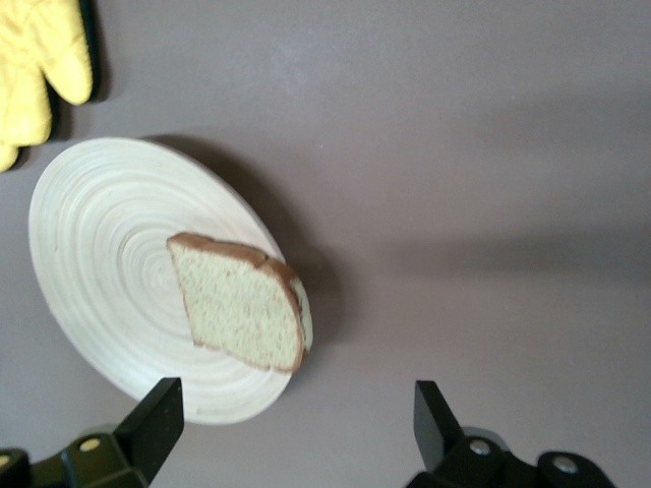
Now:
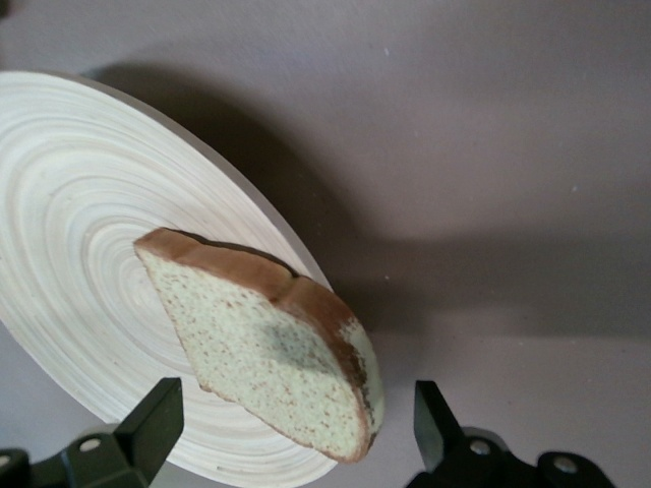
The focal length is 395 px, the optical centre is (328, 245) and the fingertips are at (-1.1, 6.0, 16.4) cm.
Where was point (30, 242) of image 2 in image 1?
[82, 240]
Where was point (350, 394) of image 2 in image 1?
[293, 318]
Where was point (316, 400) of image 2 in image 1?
[274, 329]
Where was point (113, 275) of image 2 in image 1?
[139, 265]
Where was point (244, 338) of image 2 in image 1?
[234, 295]
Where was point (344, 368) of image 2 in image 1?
[290, 302]
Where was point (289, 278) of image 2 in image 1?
[264, 258]
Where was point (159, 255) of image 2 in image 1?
[185, 246]
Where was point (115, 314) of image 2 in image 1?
[134, 295]
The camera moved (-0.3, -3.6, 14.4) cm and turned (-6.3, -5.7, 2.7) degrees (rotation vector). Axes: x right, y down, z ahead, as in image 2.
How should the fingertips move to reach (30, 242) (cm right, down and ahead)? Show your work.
Same point in image 1: (82, 240)
Lens distortion: small
Without the rotation = (82, 240) rotated by (6.3, 5.7, -2.7) degrees = (131, 208)
Shift in x = 131 - 30 = 101 px
Pixels from centre = 131 - 328 = -197 px
Depth = (focal length * move right - pixels from centre * move ahead) / shift = (395 * (-0.3) - (-197) * 14.4) / 101 = (-118.5 - (-2836.8)) / 101 = 2718.3 / 101 = 26.9 cm
Right of the camera ≈ -20.6 cm
Down from the camera ≈ -0.2 cm
Offset = (right, down, depth) - fingertips = (-20.6, -0.2, 26.9) - (-1.1, 6.0, 16.4) = (-19.5, -6.2, 10.5) cm
Between the fingers? no
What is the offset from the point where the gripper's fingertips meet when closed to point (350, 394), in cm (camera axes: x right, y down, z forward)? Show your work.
Same point in image 1: (293, 318)
Lens distortion: small
Without the rotation = (293, 318) rotated by (6.3, 5.7, -2.7) degrees = (335, 274)
Shift in y = 274 - 394 = -120 px
Pixels from centre = 274 - 245 = 29 px
Depth = (focal length * move down - pixels from centre * move ahead) / shift = (395 * (-3.6) - 29 * 14.4) / (-120) = (-1422 - 417.6) / (-120) = -1839.6 / (-120) = 15.3 cm
Right of the camera = (x - centre x) * depth / focal length = (350 - 328) * 15.3 / 395 = 0.9 cm
Down from the camera = (y - centre y) * depth / focal length = (394 - 245) * 15.3 / 395 = 5.8 cm
Offset = (right, down, depth) - fingertips = (0.9, 5.8, 15.3) - (-1.1, 6.0, 16.4) = (2.0, -0.2, -1.1) cm
Between the fingers? yes
